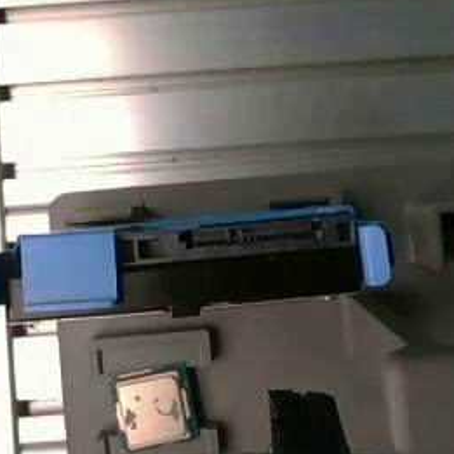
please estimate depth for the processor chip
Use cm. Round it. Digits only.

33

Width across the processor chip, please. Use cm. Round it. Digits only.

3

